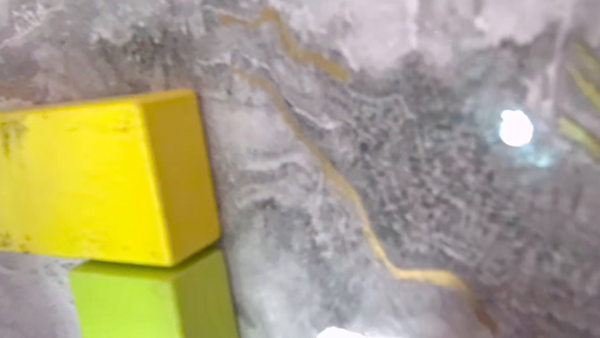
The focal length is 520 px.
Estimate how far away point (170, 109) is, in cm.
9.4
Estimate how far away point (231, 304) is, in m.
0.106
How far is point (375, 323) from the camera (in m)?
0.095
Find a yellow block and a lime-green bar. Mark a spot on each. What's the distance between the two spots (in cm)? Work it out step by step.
Yellow block: pixel (88, 177), depth ≈ 9.8 cm
Lime-green bar: pixel (159, 328), depth ≈ 9.7 cm
Difference across the image ≈ 3.0 cm
Depth difference = 9.8 − 9.7 = 0.1 cm
Straight-line distance = √(difference across the image² + depth difference²) = √(3.0² + 0.1²) = 3.0 cm
